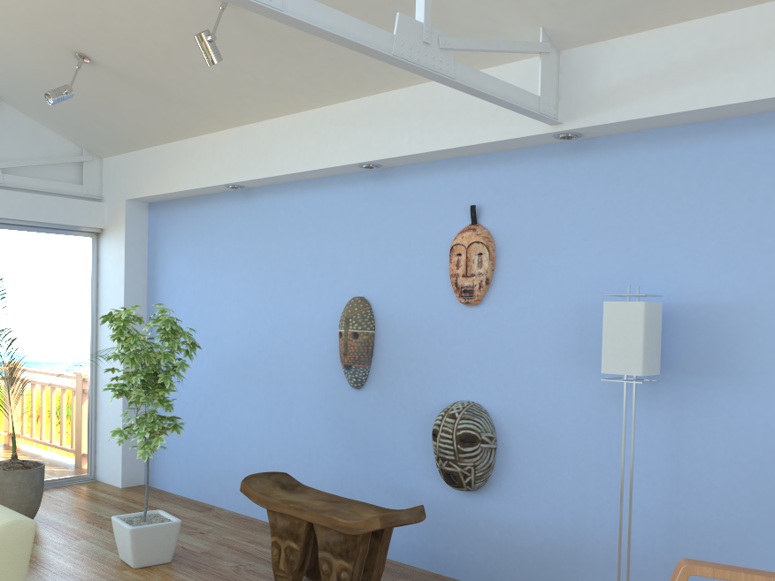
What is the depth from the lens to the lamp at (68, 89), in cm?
467.4
